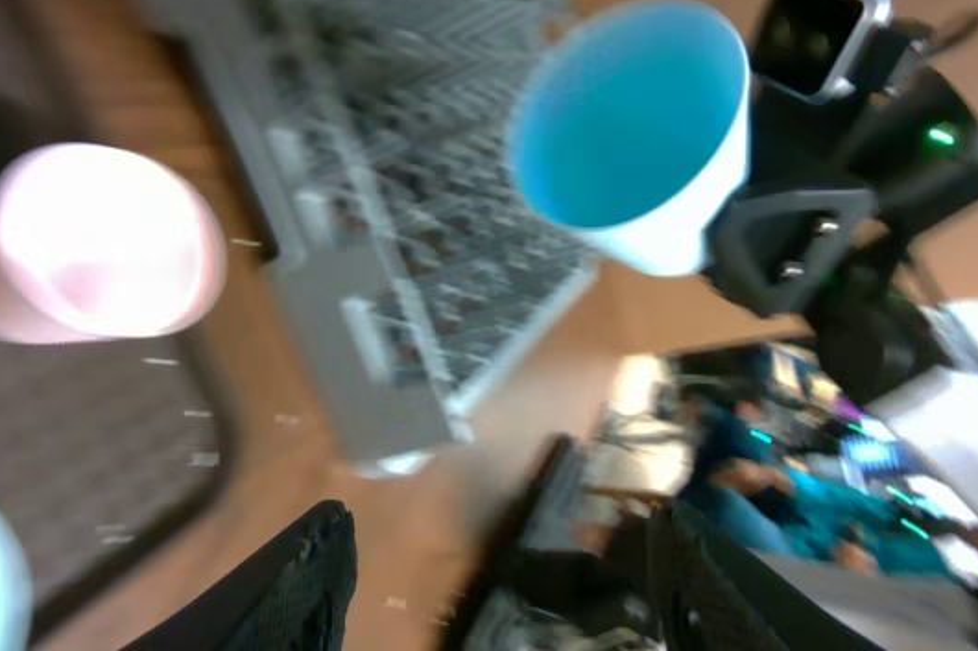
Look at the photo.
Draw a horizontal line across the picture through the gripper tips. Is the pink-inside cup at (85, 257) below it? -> no
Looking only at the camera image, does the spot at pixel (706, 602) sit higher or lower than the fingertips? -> lower
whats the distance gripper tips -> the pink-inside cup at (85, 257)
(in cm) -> roughly 25.4 cm
